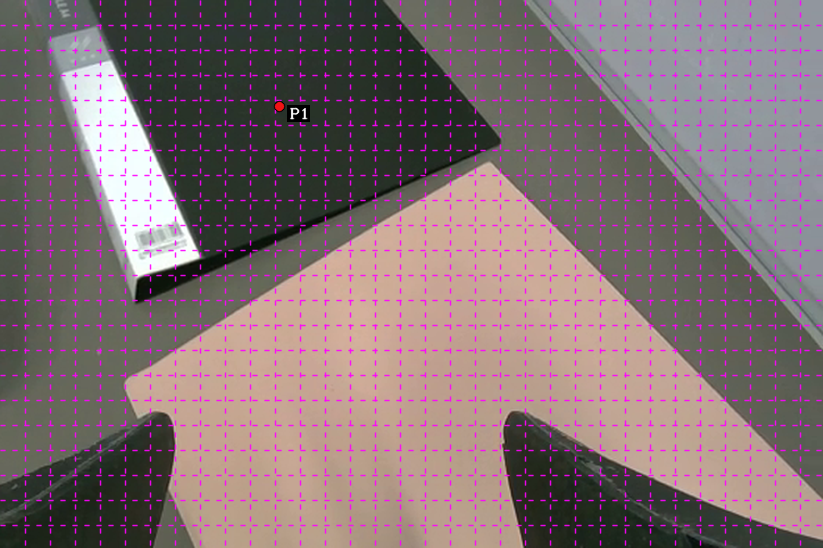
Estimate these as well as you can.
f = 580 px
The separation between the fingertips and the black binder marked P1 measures 29 cm.
